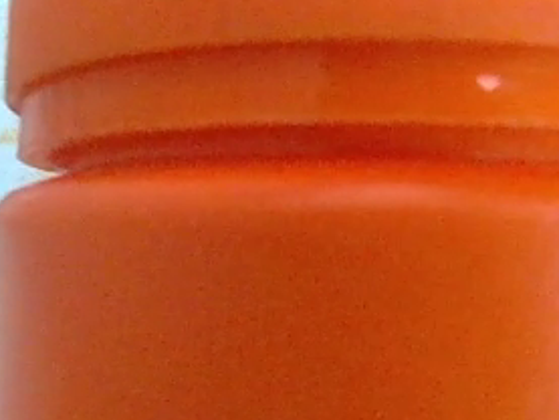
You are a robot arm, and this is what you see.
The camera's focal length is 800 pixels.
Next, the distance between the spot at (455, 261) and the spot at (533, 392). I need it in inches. Roughly 0.4 inches.
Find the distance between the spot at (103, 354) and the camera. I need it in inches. 2.1 inches or so.
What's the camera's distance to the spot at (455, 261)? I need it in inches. 1.8 inches, roughly.
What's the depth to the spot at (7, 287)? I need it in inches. Its depth is about 2.4 inches.
